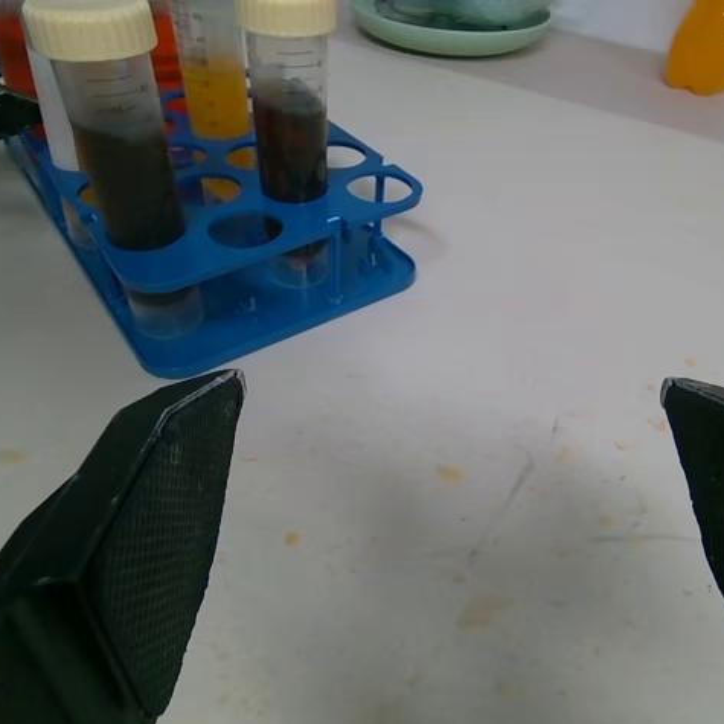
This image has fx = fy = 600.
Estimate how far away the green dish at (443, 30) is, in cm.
56.4
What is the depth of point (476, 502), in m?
0.20
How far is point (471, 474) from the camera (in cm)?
20.6
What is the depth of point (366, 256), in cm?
28.6
